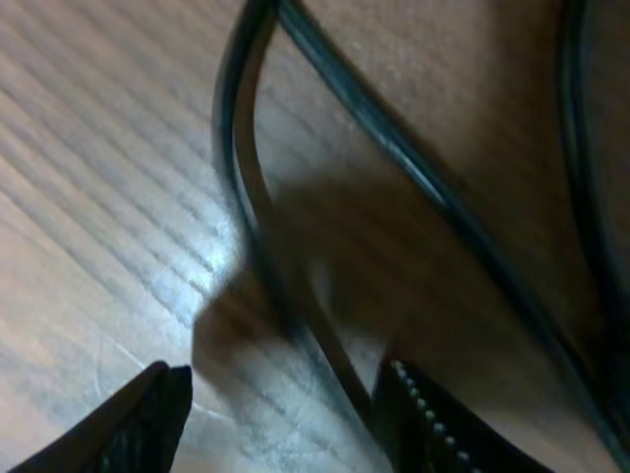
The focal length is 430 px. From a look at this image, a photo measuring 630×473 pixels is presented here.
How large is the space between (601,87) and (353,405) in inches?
3.17

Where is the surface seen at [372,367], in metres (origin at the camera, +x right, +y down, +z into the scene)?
(0.013, 0.029, 0.097)

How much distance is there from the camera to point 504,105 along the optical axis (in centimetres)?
8.1

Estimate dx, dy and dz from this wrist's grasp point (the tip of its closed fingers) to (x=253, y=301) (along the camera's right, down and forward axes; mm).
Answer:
(-6, -19, 2)

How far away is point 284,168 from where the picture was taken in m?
0.09

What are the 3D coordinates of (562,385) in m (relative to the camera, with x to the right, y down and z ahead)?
(0.052, 0.031, 0.092)

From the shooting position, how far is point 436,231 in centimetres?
8.8

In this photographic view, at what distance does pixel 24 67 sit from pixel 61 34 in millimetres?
12

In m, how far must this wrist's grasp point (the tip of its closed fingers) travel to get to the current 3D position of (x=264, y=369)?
0.007

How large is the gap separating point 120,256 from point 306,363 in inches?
2.00

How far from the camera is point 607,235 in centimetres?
8.4

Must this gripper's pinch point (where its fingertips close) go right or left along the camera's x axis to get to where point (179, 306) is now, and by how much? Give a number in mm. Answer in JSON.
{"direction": "left", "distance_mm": 24}

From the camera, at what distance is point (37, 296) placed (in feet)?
0.34

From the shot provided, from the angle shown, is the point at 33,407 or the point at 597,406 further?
the point at 33,407

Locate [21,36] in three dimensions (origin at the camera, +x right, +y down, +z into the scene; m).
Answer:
(-0.065, -0.044, 0.088)

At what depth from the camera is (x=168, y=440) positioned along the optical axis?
0.305 feet

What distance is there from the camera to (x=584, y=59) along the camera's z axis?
3.05 inches

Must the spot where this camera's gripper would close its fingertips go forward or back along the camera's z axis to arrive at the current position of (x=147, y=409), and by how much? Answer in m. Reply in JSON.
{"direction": "back", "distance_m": 0.018}

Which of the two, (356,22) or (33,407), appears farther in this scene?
(33,407)

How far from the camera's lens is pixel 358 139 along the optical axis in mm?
85

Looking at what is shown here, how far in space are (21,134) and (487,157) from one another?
0.10 meters

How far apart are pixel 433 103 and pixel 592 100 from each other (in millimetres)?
27

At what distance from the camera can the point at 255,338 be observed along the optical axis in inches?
3.89

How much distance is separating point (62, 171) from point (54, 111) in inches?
0.53

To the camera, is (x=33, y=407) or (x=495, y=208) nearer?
(x=495, y=208)
